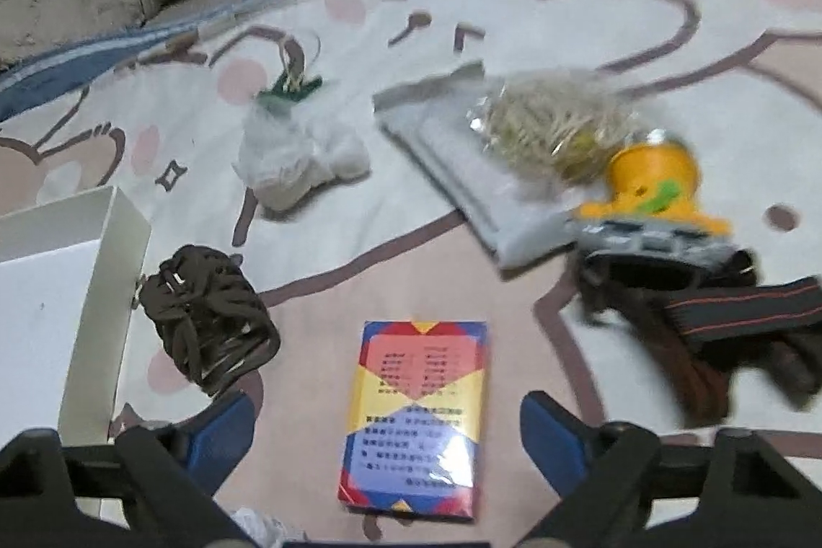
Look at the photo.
For the colourful box at column 417, row 396, is its width over 3 centimeters?
1) No
2) Yes
2
Based on this photo, what's the distance between the cartoon-print sheet at column 726, row 31 and the colourful box at column 417, row 396?
1) 52.3 centimeters
2) 33.6 centimeters
3) 21.5 centimeters
2
farther from camera: the colourful box at column 417, row 396 or the cartoon-print sheet at column 726, row 31?
1) the colourful box
2) the cartoon-print sheet
2
